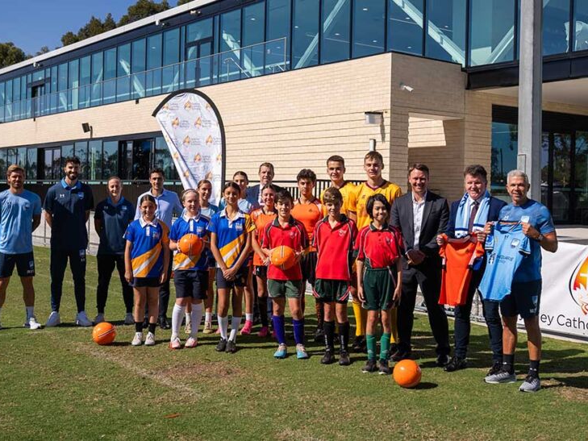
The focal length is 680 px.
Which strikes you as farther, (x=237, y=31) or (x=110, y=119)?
(x=110, y=119)

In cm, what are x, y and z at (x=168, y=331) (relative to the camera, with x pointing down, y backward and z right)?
(141, -858, -159)

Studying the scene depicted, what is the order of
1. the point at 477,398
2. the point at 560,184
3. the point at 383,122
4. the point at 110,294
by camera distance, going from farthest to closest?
the point at 560,184 → the point at 383,122 → the point at 110,294 → the point at 477,398

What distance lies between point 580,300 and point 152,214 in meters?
5.31

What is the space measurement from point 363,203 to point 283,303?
1.43 metres

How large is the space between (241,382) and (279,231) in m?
1.72

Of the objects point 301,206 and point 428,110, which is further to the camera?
point 428,110

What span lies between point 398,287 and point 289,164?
13.7 metres

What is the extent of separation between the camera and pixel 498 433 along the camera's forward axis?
4.97m

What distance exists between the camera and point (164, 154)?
2620cm

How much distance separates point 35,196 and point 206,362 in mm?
3444

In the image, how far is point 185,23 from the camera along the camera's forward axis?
2605 centimetres

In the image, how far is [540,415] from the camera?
538 centimetres

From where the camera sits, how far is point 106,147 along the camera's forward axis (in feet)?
97.2

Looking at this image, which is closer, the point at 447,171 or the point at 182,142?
the point at 182,142

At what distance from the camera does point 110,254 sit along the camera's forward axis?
345 inches

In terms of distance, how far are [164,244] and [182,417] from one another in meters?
2.96

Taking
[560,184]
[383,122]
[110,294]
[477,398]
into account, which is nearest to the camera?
[477,398]

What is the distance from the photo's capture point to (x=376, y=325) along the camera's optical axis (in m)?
6.71

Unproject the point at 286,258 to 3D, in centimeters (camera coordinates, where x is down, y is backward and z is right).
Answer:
(39, -707, -8)

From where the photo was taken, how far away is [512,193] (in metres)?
6.06

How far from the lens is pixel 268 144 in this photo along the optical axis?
20.9 m

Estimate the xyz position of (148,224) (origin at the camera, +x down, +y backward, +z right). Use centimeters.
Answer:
(5, -782, -167)
